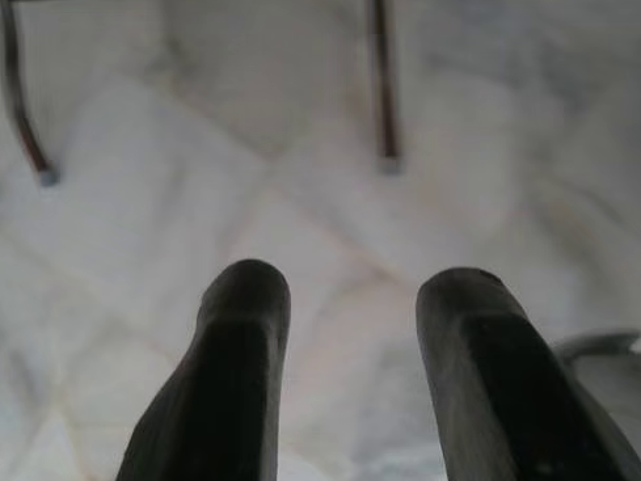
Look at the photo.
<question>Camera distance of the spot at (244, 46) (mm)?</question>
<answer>726 millimetres.</answer>
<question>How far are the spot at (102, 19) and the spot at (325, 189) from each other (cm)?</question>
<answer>40.7 centimetres.</answer>
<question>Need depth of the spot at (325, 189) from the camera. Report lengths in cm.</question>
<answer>65.9 centimetres.</answer>
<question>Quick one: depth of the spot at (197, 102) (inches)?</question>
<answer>28.3 inches.</answer>
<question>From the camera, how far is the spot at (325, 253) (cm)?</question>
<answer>64.7 centimetres.</answer>
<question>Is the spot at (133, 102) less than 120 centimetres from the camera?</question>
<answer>Yes.</answer>
